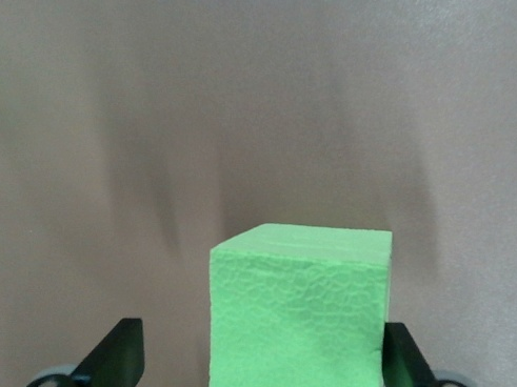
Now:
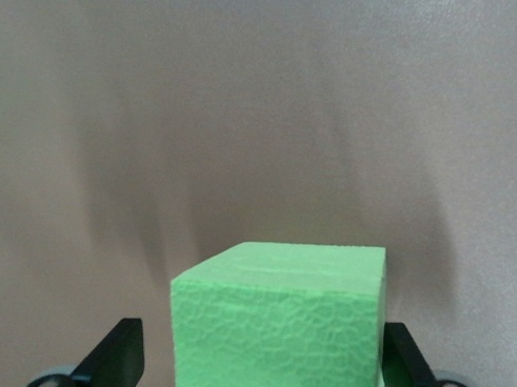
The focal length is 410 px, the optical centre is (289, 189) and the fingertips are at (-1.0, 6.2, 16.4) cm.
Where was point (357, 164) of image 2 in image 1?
[359, 156]
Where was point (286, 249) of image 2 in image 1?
[305, 230]
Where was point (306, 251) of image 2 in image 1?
[322, 232]
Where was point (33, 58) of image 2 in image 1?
[68, 47]
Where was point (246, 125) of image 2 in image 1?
[263, 117]
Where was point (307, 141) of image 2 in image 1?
[316, 134]
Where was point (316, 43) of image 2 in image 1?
[327, 47]
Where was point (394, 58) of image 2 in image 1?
[396, 63]
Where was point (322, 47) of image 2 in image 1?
[333, 51]
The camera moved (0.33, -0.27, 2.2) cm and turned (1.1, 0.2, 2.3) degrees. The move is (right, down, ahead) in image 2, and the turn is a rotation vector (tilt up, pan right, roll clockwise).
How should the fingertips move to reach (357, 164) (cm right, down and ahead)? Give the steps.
Same point in image 1: (359, 156)
Lens distortion: small
Without the rotation = (359, 156) rotated by (-1.1, -0.2, -2.3) degrees = (356, 161)
Shift in y = 161 - 164 = -3 px, too small to triangulate
Depth ≈ 16.2 cm
Right of the camera = (x - centre x) · depth / focal length = (357 - 289) · 16.2 / 410 = 2.7 cm
Down from the camera = (y - centre y) · depth / focal length = (164 - 189) · 16.2 / 410 = -1.0 cm
Offset = (right, down, depth) - fingertips = (2.7, -1.0, 16.2) - (-1.0, 6.2, 16.4) = (3.7, -7.2, -0.2) cm
If I closed now, would that point be between the fingertips? no
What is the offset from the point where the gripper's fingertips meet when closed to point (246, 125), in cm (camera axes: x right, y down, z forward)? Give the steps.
Same point in image 1: (263, 117)
Lens distortion: small, but the parallax is too slight for a reliable depth
Depth ≈ 17.2 cm
Right of the camera = (x - centre x) · depth / focal length = (246 - 289) · 17.2 / 410 = -1.8 cm
Down from the camera = (y - centre y) · depth / focal length = (125 - 189) · 17.2 / 410 = -2.7 cm
Offset = (right, down, depth) - fingertips = (-1.8, -2.7, 17.2) - (-1.0, 6.2, 16.4) = (-0.8, -8.9, 0.8) cm
If I closed now, would that point be between the fingertips? no
